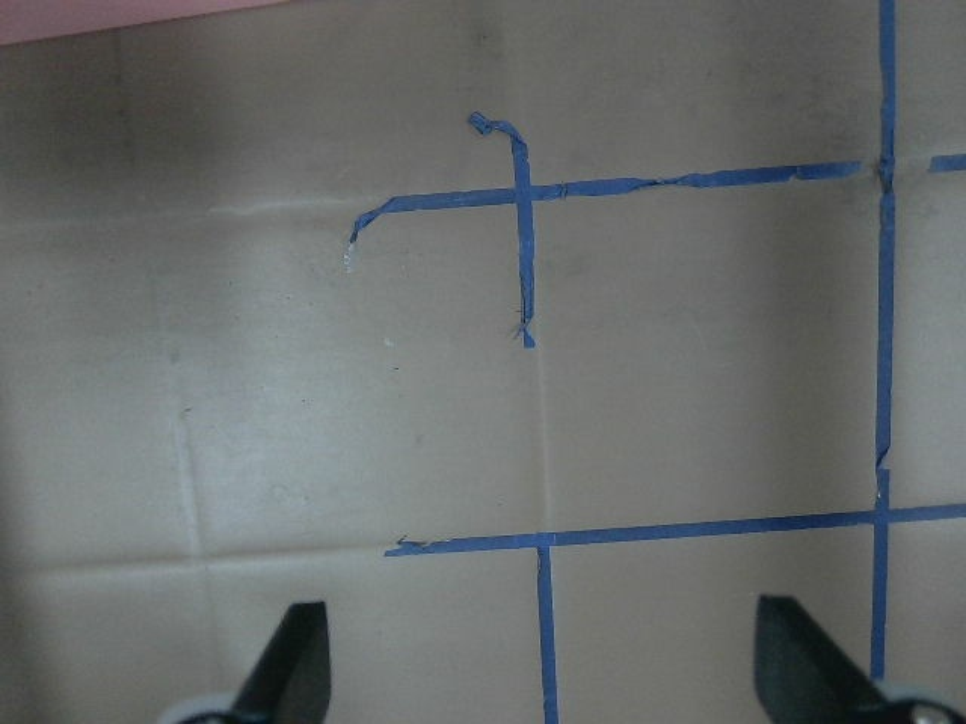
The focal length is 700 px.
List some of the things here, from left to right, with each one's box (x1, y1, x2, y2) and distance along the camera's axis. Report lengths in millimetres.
- blue tape strip: [350, 161, 862, 243], 460 mm
- blue tape strip: [468, 112, 536, 348], 460 mm
- blue tape strip: [537, 546, 558, 724], 508 mm
- blue tape strip: [889, 504, 966, 523], 496 mm

